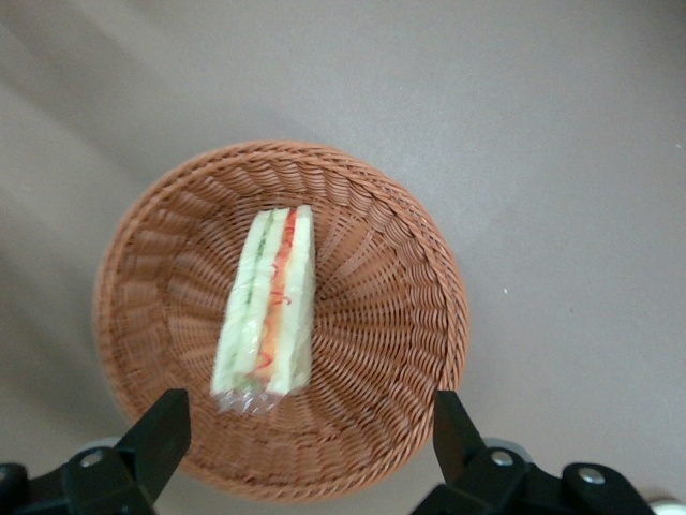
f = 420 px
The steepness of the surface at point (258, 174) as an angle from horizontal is 59°.
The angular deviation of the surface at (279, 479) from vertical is 34°.
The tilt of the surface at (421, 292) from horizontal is 64°.
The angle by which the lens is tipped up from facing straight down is 9°.
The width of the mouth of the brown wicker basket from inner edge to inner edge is 27.4 centimetres.
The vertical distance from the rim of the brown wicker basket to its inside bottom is 4.6 centimetres.
